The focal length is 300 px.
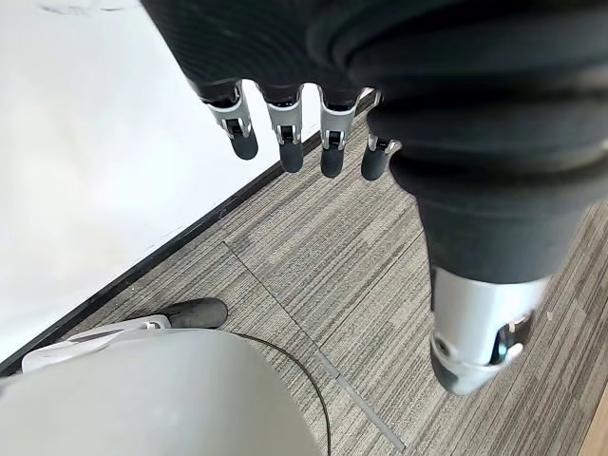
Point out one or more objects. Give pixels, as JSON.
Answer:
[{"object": "carpet", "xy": [323, 247]}]

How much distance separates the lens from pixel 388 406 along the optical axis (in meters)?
0.652

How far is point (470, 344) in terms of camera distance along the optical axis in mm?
72

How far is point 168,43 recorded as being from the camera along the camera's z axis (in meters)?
0.069

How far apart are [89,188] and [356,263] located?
51.1 cm

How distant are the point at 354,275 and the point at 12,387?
1.996 ft

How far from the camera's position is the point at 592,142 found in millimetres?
44

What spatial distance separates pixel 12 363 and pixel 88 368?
0.520m

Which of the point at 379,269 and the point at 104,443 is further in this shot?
the point at 379,269

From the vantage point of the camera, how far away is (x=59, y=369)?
0.396ft

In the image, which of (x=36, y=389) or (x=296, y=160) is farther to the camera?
(x=296, y=160)

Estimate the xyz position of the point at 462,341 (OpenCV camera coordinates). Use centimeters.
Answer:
(3.7, 2.4, 7.3)

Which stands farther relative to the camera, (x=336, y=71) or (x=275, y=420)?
(x=275, y=420)

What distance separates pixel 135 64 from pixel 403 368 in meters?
0.716

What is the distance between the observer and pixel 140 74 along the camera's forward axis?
0.297 meters

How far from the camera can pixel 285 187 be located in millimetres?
657

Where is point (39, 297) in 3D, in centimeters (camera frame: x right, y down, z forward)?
(-37.8, 7.5, 41.3)

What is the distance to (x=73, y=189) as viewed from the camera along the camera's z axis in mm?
332
